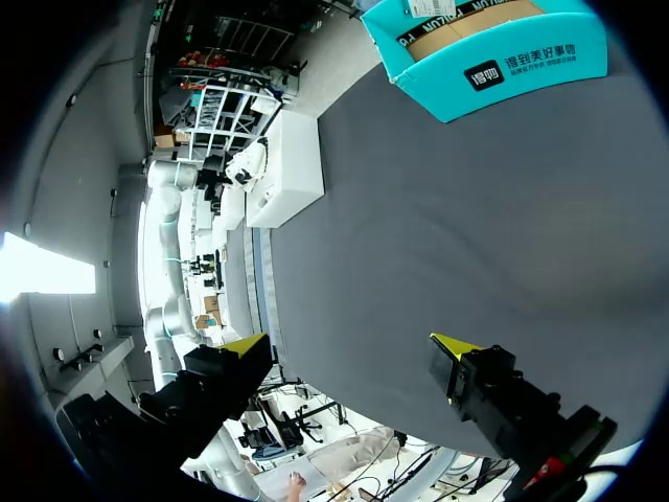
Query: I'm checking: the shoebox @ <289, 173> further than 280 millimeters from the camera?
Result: Yep.
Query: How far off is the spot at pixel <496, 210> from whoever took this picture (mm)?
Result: 282 millimeters.
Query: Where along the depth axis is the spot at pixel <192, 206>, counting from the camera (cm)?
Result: 320.6 centimeters.
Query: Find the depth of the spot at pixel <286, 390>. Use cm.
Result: 207.0 centimeters.
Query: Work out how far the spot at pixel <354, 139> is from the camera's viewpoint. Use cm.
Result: 52.1 centimeters.
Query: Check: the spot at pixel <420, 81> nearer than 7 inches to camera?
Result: Nope.
